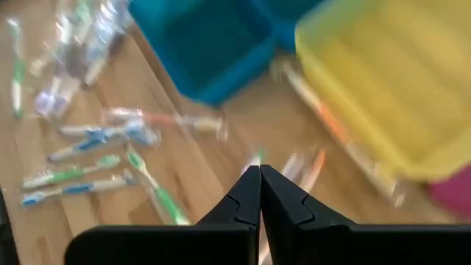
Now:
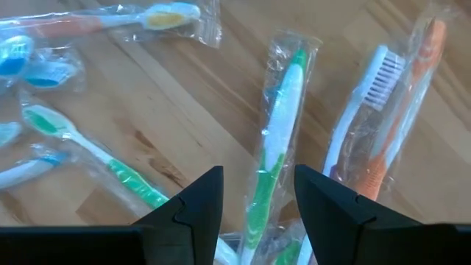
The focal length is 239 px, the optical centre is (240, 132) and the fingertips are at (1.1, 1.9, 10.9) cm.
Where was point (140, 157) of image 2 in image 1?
[173, 188]
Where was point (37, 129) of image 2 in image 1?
[130, 162]
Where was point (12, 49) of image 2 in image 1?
[135, 124]
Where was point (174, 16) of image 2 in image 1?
[209, 126]
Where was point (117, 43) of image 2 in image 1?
[180, 132]
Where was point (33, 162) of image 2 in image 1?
[120, 179]
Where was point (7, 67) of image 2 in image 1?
[130, 132]
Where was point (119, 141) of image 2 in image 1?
[165, 178]
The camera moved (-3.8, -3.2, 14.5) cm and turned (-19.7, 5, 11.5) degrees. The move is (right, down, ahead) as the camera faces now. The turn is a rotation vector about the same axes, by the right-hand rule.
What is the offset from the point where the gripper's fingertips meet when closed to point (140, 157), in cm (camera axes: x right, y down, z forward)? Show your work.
Match in image 1: (173, 188)
Lens distortion: small
Corrected for the turn = (173, 188) rotated by (19.7, -5, -11.5) degrees = (157, 120)
Shift in y = 120 - 157 = -37 px
Pixels from centre = 120 - 132 = -12 px
Depth = (focal length * move down - pixels from centre * move ahead) / shift = (239 * (-3.2) - (-12) * 14.5) / (-37) = (-764.8 - (-174)) / (-37) = -590.8 / (-37) = 16.0 cm
Right of the camera = (x - centre x) * depth / focal length = (140 - 240) * 16.0 / 239 = -6.7 cm
Down from the camera = (y - centre y) * depth / focal length = (157 - 132) * 16.0 / 239 = 1.7 cm
Offset = (right, down, depth) - fingertips = (-6.7, 1.7, 16.0) - (1.1, 1.9, 10.9) = (-7.8, -0.2, 5.1) cm
Would the fingertips close on that exact spot? no
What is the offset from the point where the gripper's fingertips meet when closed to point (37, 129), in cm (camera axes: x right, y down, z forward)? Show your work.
Match in image 1: (130, 162)
Lens distortion: small
Corrected for the turn = (130, 162) rotated by (19.7, -5, -11.5) degrees = (104, 104)
Shift in x = 104 - 37 = 67 px
Pixels from centre = 104 - 240 = -136 px
Depth = (focal length * move right - pixels from centre * move ahead) / shift = (239 * (-3.8) - (-136) * 14.5) / 67 = (-908.2 - (-1972)) / 67 = 1063.8 / 67 = 15.9 cm
Right of the camera ~ -13.7 cm
Down from the camera ~ -0.2 cm
Offset = (right, down, depth) - fingertips = (-13.7, -0.2, 15.9) - (1.1, 1.9, 10.9) = (-14.8, -2.1, 5.0) cm
Would the fingertips close on that exact spot? no
